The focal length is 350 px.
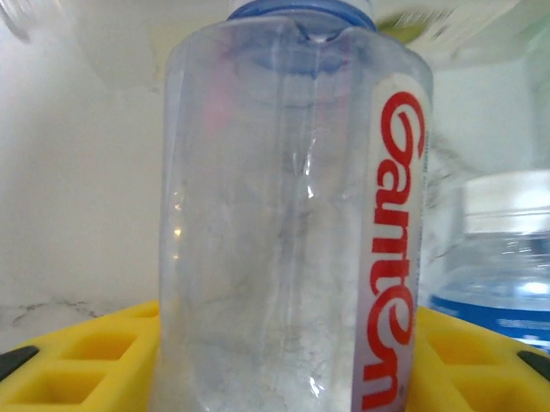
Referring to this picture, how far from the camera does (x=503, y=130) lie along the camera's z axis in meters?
0.166

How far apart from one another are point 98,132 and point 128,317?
80 millimetres

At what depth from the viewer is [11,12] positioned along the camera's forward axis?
124 mm

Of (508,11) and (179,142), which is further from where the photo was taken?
(508,11)

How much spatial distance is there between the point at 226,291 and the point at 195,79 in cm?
3.9

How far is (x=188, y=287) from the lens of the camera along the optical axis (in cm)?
6.1

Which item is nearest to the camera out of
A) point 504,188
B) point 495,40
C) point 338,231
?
point 338,231

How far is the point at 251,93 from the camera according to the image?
0.060 meters

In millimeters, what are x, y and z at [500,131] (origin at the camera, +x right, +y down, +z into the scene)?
(109, -36, 166)

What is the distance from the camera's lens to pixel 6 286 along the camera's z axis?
0.383 feet

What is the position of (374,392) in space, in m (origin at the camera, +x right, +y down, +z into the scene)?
(0.016, 0.029, 0.054)

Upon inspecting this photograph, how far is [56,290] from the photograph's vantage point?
0.120 m

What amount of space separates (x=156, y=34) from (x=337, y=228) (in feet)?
0.396

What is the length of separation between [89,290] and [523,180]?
154 mm

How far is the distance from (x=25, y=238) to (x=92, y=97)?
0.183ft

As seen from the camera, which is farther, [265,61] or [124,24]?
[124,24]

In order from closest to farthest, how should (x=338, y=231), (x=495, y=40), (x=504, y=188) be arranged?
(x=338, y=231), (x=504, y=188), (x=495, y=40)

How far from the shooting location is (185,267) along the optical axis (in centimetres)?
6.2

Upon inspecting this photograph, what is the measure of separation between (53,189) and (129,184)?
2.6 centimetres

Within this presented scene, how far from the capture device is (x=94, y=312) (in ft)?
0.400

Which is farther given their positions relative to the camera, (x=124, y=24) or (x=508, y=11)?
(x=508, y=11)

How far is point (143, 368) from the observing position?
6.3 centimetres

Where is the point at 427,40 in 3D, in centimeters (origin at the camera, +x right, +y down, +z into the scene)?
(7.1, -7.7, 16.1)
